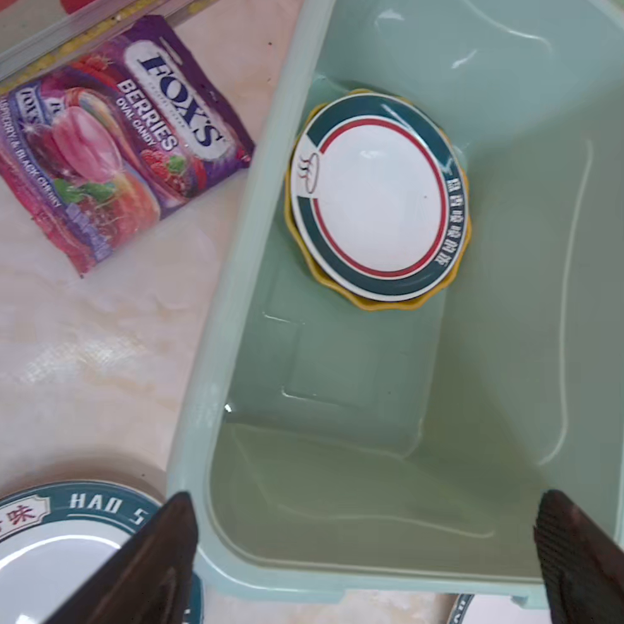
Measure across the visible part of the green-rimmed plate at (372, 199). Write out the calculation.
Real size ≈ 19.0 cm
Opposite edges: (371, 91), (382, 309)
Apparent size = √((382 - 371)² + (309 - 91)²) = 218 px
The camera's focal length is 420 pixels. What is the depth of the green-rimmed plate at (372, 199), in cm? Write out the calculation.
Distance = focal length × real size / apparent size = 420 × 19.0 / 218 = 36.6 cm
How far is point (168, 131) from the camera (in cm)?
31.8
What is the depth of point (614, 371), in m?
0.27
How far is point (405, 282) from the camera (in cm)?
38.9
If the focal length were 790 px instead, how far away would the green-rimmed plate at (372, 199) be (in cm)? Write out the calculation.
Distance = focal length × real size / apparent size = 790 × 19.0 / 218 = 68.9 cm
